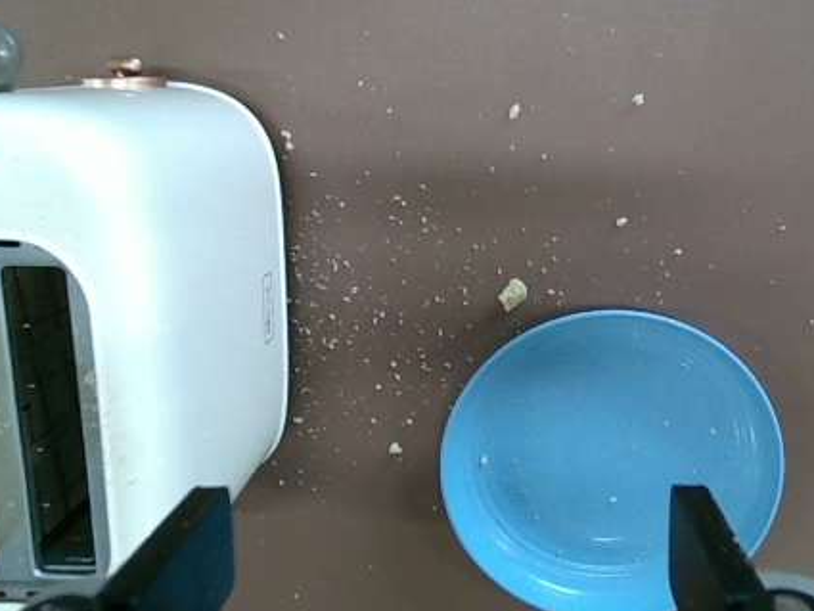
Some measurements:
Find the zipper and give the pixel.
not visible

